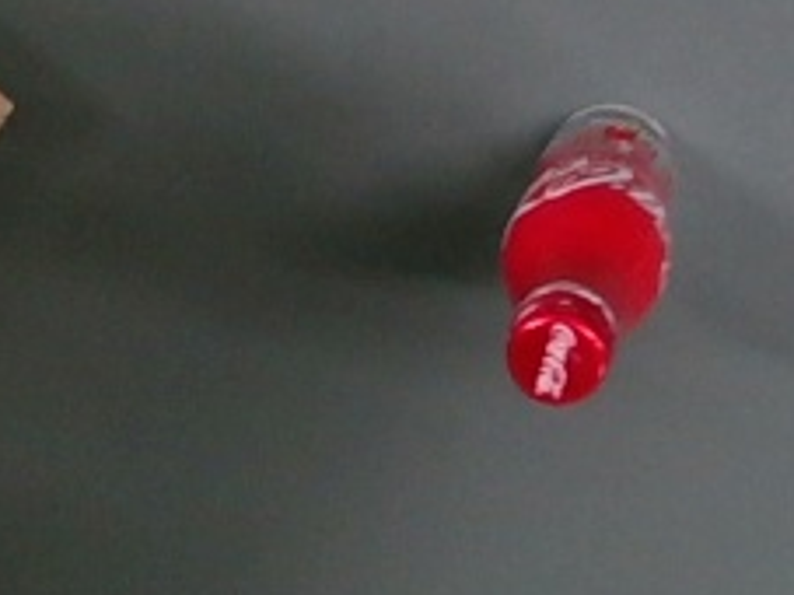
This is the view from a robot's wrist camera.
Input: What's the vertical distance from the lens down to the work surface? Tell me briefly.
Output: The camera is at 0.512 m.
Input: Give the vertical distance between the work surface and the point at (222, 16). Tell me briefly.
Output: It's 0.000 m up.
